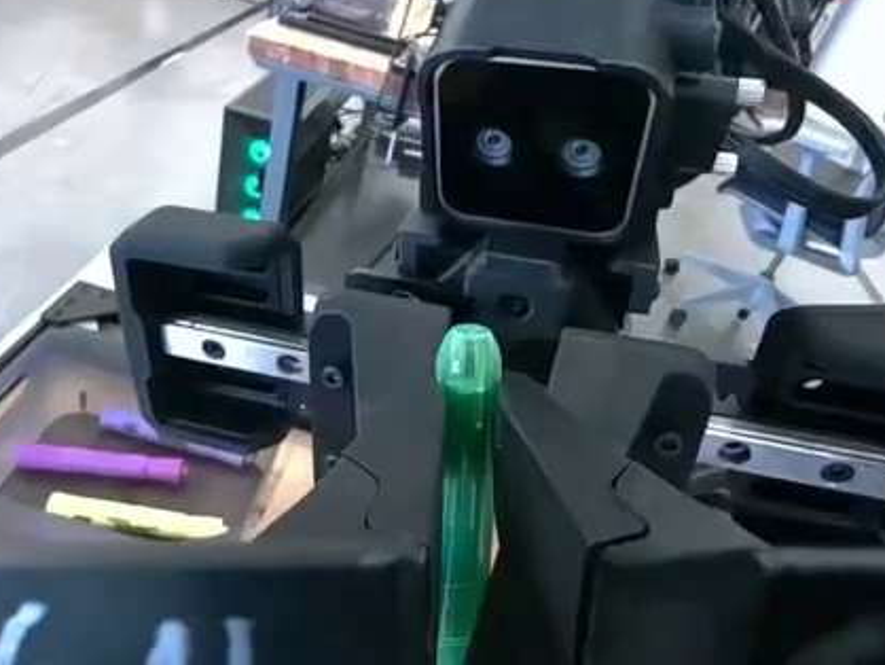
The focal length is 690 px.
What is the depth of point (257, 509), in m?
0.515
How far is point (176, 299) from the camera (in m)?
0.173
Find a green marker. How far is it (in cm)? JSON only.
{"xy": [466, 354], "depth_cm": 9.6}
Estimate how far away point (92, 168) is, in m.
2.285
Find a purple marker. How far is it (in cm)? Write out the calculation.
Pixel: (39, 456)
Edges: (15, 454), (186, 471)
Size in the image = √((186 − 15)² + (471 − 454)²) = 172 px
True size ≈ 12.2 cm
Depth = focal length × true size / size in the image = 690 × 12.2 / 172 = 48.9 cm
